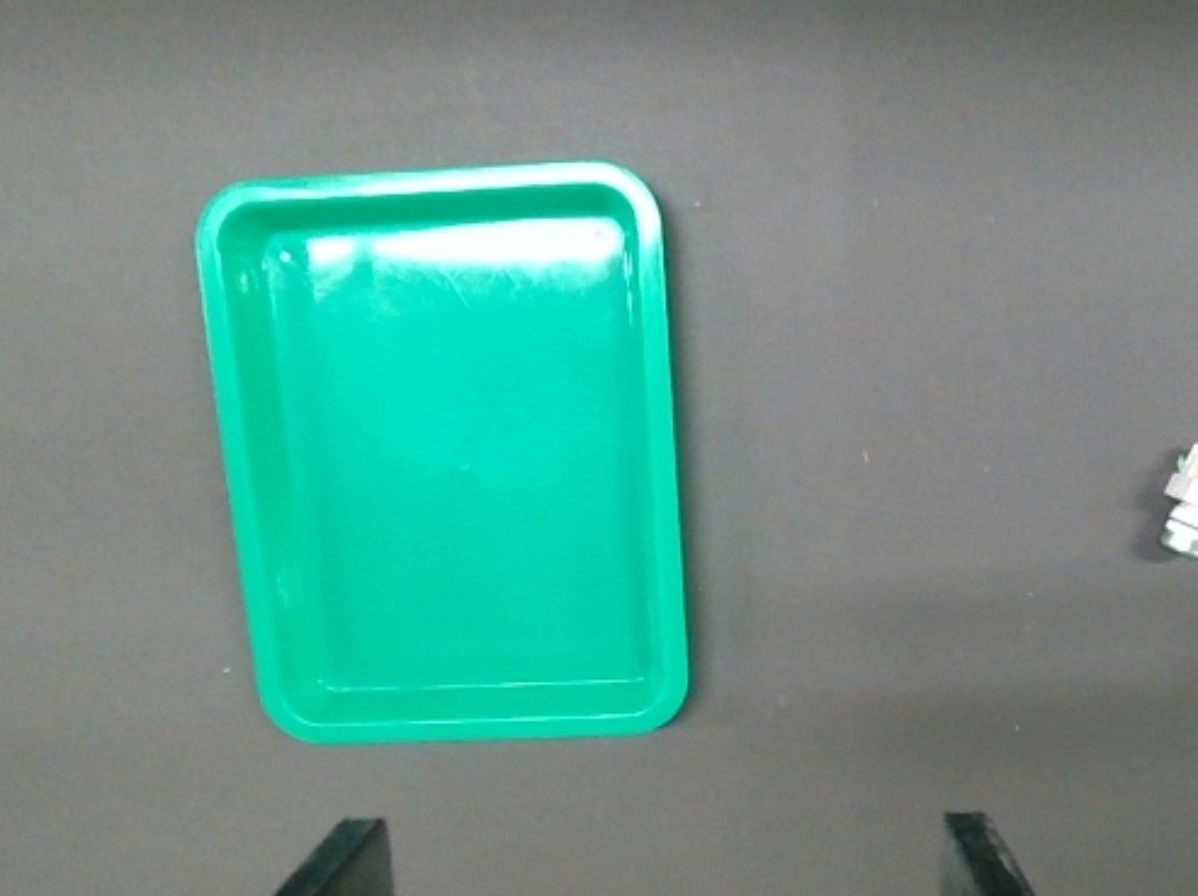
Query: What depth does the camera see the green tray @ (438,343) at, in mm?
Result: 559mm, roughly.
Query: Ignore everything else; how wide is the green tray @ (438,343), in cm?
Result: It's about 26.4cm across.
